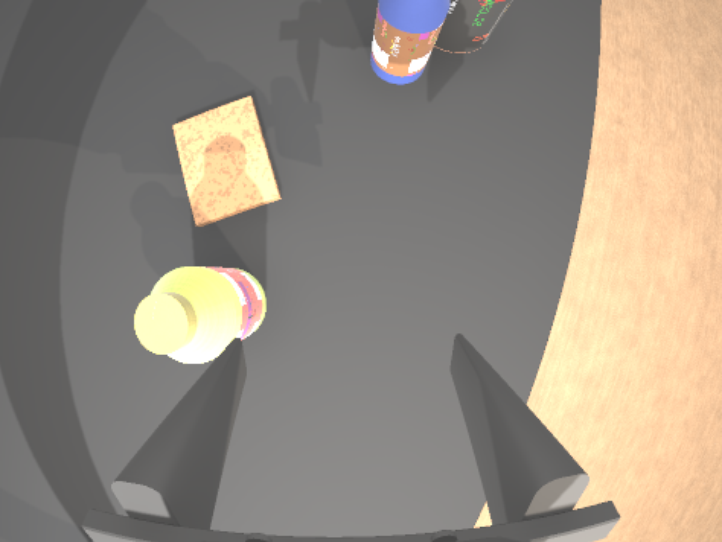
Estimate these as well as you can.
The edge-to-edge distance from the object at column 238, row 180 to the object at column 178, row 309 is 3.9 centimetres.
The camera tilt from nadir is 3°.
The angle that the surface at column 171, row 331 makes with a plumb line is 90°.
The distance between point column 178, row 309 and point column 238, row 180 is 15.1 centimetres.
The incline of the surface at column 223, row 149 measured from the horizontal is 0°.
